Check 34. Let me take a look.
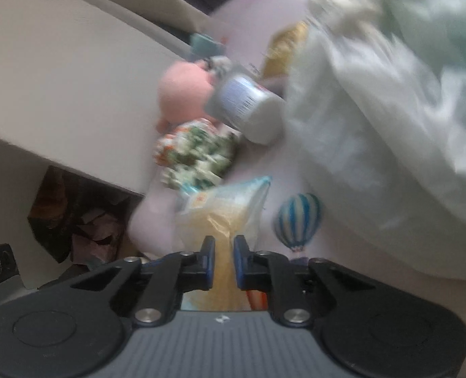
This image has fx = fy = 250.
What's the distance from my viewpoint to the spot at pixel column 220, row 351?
1.8 in or so.

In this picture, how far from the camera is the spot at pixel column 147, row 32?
It's roughly 15.7 in from the lens.

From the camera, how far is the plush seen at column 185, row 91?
Roughly 10.9 in.

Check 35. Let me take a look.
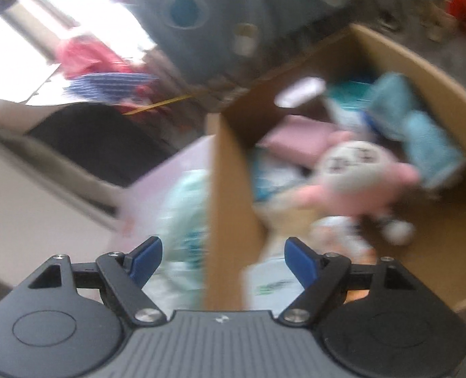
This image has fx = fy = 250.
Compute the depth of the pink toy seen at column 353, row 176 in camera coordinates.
Looks like 8.8 in.

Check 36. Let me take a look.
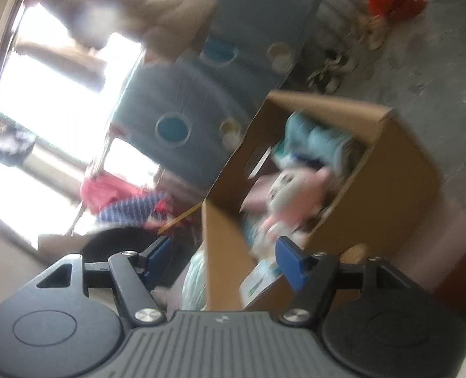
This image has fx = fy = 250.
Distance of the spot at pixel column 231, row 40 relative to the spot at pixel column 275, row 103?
Around 40.0 in.

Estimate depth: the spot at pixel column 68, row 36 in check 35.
48.6 in from the camera.

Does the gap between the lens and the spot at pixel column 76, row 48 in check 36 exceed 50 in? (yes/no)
No.

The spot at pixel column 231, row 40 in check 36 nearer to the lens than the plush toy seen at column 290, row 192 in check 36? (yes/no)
No.

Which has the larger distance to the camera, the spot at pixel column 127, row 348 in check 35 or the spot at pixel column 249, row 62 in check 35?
The spot at pixel column 249, row 62 in check 35 is farther.

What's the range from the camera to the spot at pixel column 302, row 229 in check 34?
I'd say 6.7 in.

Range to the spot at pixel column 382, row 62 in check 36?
Roughly 41.1 in from the viewpoint.

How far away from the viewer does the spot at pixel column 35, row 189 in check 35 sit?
The spot at pixel column 35, row 189 in check 35 sits about 20.8 in away.

